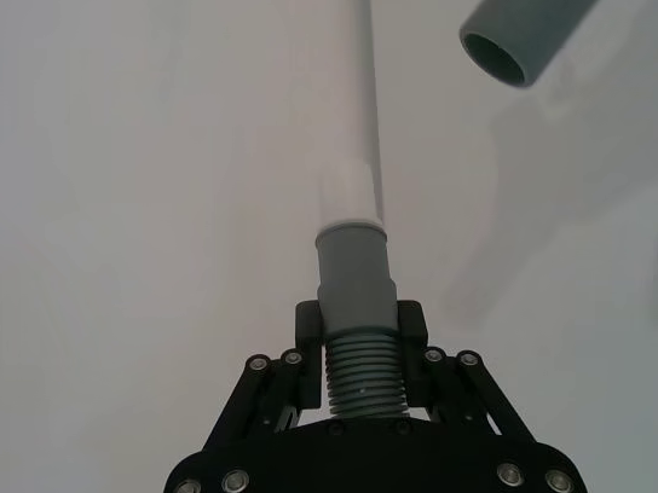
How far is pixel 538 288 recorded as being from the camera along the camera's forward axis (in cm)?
25.9

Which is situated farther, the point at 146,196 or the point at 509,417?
the point at 146,196

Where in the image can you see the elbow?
(356, 279)

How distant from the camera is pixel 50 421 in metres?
0.312

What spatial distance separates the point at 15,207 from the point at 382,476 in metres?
0.324

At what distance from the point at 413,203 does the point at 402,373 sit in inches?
7.54

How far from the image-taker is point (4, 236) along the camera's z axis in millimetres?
319

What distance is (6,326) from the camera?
0.316m

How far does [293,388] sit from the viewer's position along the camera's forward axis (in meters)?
0.135

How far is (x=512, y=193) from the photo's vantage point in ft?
0.926

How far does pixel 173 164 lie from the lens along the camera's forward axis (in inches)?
12.72

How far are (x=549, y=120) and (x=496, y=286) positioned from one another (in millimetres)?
104

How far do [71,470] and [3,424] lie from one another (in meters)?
0.054

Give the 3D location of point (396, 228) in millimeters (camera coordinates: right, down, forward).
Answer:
(46, -12, 323)

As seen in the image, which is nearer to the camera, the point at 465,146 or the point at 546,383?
the point at 546,383

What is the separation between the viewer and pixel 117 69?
32.7cm

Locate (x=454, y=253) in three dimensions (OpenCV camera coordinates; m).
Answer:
(0.078, 0.004, 0.294)

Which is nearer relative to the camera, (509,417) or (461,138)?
(509,417)
